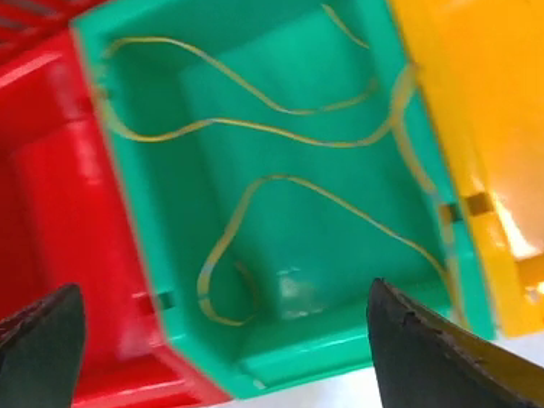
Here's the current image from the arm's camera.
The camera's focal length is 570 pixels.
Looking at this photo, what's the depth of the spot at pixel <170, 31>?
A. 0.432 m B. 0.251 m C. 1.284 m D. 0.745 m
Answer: B
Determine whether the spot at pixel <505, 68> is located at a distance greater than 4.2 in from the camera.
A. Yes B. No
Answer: A
